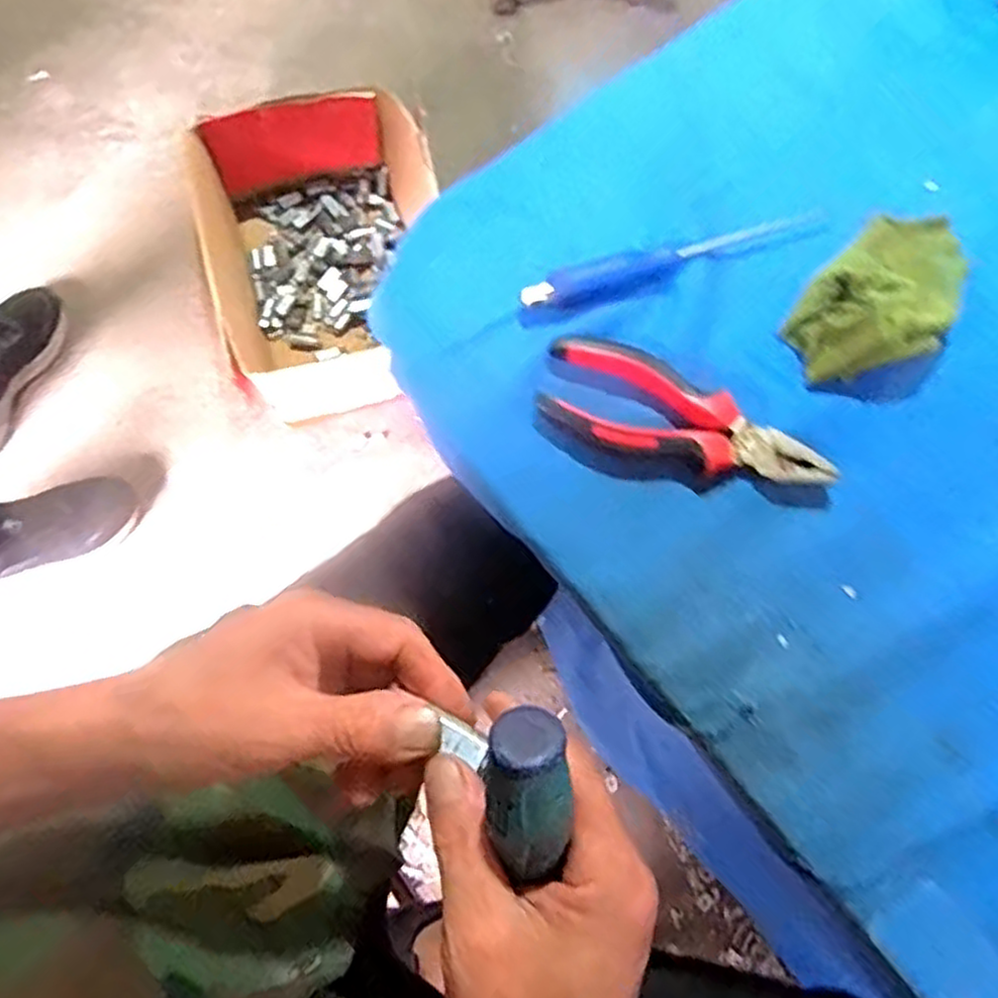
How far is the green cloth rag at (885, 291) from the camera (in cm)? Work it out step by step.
Edge pixels: (793, 306), (961, 305)
Physical size across the line of sight ≈ 9.6 cm
Size in the image = sqrt((961 - 793)^2 + (306 - 305)^2) = 168 px
Focal length ≈ 740 px
Depth = focal length * physical size / size in the image = 740 * 9.6 / 168 = 42.3 cm
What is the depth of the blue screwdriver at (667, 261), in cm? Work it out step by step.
Edge pixels: (519, 303), (821, 221)
Physical size across the line of sight ≈ 17.8 cm
Size in the image = sqrt((821 - 519)^2 + (303 - 221)^2) = 313 px
Depth = focal length * physical size / size in the image = 740 * 17.8 / 313 = 42.1 cm
